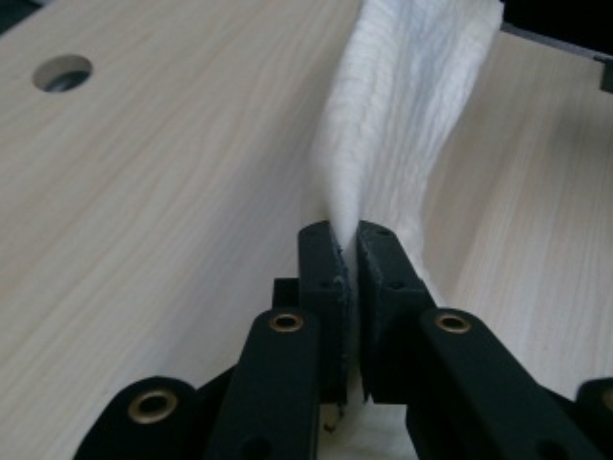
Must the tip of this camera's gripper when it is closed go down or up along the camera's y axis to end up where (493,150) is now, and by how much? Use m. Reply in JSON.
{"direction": "up", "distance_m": 0.070}

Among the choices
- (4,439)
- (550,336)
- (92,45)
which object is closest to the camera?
(4,439)

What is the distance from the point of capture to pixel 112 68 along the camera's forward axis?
36.3cm

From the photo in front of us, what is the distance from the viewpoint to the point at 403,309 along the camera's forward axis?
7.7 centimetres

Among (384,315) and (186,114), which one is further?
(186,114)

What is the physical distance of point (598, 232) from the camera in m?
0.292

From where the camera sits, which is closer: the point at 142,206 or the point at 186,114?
the point at 142,206

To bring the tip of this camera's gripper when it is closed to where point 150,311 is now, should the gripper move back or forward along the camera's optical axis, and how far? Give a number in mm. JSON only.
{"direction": "forward", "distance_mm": 139}

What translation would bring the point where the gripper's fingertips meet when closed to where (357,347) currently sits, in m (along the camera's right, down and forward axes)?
(0.001, 0.018, -0.022)

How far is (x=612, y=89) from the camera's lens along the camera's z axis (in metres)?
0.366

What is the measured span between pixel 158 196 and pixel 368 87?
204 millimetres

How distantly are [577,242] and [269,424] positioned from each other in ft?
0.999

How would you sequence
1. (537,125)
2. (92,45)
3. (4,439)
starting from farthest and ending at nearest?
(92,45) > (537,125) > (4,439)

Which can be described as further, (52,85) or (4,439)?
(52,85)

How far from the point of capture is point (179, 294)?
259mm

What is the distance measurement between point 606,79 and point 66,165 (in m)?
0.463

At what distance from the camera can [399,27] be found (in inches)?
6.34

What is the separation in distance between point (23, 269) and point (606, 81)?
49.0cm

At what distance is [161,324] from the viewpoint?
9.79 inches

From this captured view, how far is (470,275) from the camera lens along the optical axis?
27.1 cm

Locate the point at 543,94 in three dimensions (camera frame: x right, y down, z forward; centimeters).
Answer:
(20.7, -11.8, 36.1)

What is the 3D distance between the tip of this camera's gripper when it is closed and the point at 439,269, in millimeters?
178

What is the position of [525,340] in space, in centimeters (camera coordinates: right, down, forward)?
(13.3, 6.7, 25.1)

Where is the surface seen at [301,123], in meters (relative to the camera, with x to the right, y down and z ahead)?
(-0.004, -0.086, 0.335)

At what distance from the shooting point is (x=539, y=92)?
362mm

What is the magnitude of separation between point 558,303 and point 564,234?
0.054 m

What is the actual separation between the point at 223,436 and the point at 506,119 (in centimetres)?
36.3
